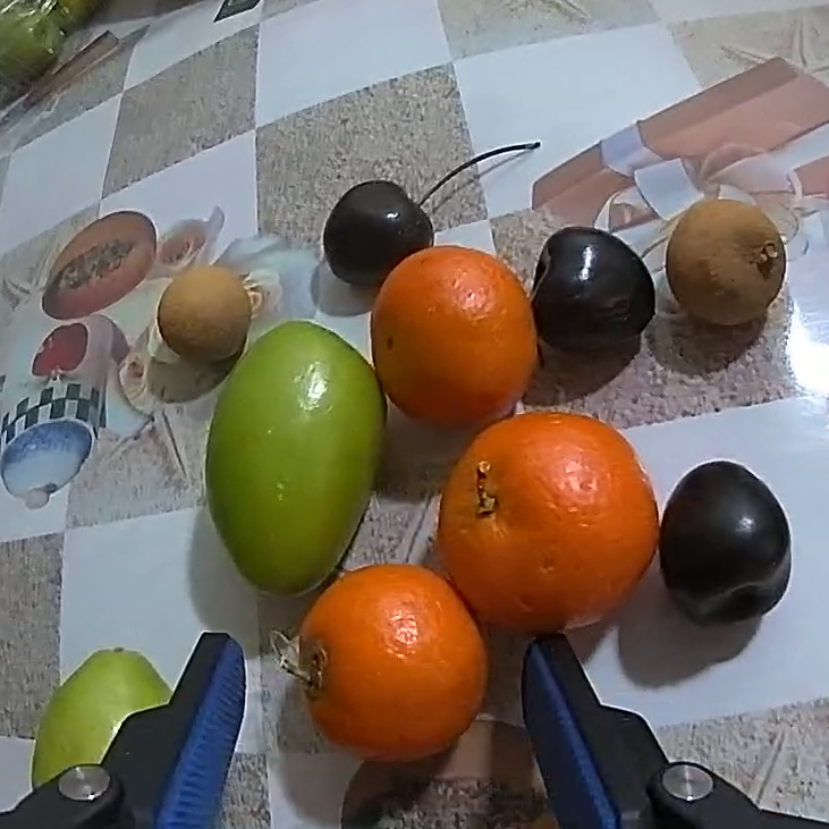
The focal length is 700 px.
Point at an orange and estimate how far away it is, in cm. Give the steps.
Pixel: (547, 524)
Endpoints: (547, 412), (547, 632)
Size in the image = 632 − 412 = 220 px
Actual size ≈ 3.7 cm
Distance from the camera = focal length × actual size / size in the image = 700 × 3.7 / 220 = 11.8 cm
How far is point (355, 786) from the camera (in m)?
0.140
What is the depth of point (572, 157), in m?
0.162
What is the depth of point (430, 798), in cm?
13.4
